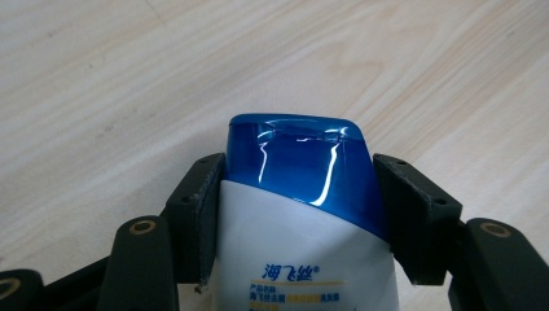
Locate the bare tabletop with one point. x=128, y=78
Locate a bottle and estimate the distance from the camera (inches). x=304, y=258, 2.9 inches
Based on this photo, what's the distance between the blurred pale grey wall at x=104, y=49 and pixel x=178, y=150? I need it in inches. I can't tell, because I don't see any blurred pale grey wall.
